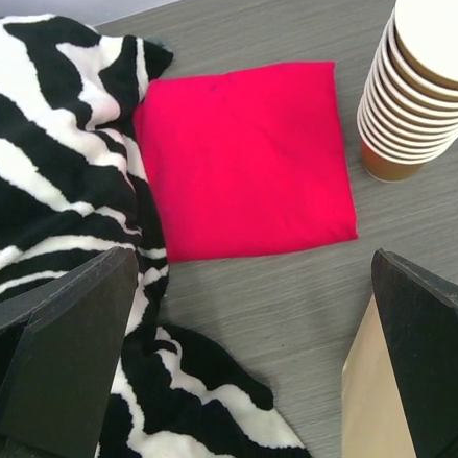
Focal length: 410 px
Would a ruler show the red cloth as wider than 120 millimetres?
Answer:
yes
